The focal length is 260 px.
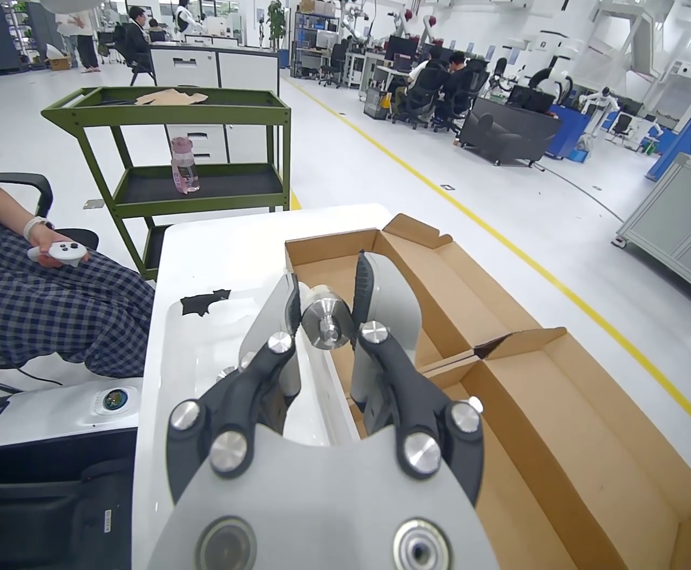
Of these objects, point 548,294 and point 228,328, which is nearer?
point 228,328

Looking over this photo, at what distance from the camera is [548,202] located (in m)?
2.503

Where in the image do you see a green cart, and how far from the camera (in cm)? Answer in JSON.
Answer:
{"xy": [161, 110], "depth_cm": 74.7}

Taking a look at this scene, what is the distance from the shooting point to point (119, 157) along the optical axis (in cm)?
214.8

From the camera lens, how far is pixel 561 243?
193.7 centimetres

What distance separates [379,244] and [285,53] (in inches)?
259.66

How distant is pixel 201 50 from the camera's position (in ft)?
4.693

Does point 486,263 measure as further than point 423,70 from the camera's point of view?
No

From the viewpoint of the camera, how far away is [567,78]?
8.239 feet

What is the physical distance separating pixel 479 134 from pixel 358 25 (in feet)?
12.222

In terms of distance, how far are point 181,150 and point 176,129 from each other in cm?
91.6

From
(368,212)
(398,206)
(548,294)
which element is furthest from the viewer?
(398,206)

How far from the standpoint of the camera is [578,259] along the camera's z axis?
1.806m

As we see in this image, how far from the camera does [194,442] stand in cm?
6.3

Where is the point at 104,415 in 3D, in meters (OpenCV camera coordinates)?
(-0.479, 0.295, 0.504)

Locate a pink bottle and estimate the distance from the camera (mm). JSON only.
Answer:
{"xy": [184, 172], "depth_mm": 1081}

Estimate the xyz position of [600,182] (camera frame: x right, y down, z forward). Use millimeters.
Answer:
(3614, -1238, 3221)

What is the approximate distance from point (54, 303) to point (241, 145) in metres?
1.788

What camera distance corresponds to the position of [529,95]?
2.766 m
